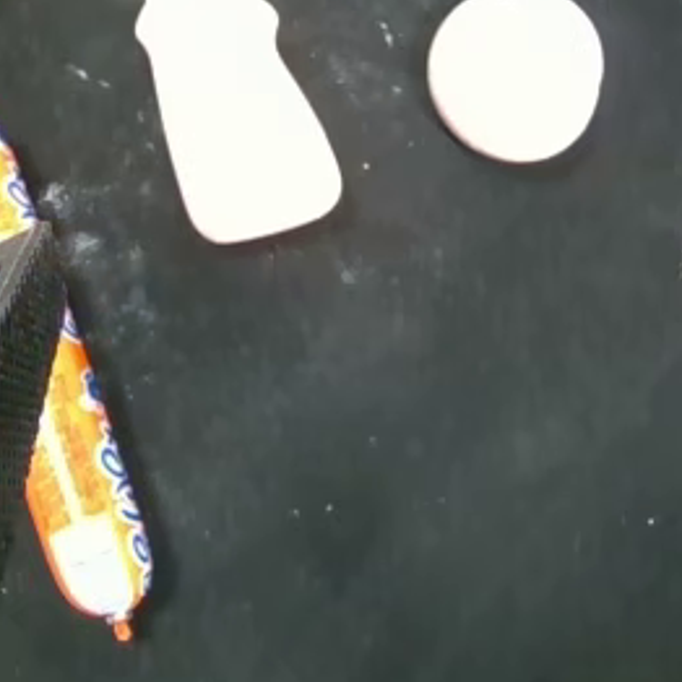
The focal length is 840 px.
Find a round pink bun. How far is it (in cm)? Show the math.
Location: (516, 68)
Opposite edges: (428, 72), (602, 72)
Apparent span = 602 - 428 = 174 px
True span: about 6.7 cm
Depth = focal length * true span / apparent span = 840 * 6.7 / 174 = 32.3 cm
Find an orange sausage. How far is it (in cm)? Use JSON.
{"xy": [81, 469], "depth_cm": 24.0}
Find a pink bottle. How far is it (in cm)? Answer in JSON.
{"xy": [235, 128], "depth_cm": 28.7}
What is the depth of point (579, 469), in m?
0.301
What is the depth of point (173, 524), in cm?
26.4
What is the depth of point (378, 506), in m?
0.280
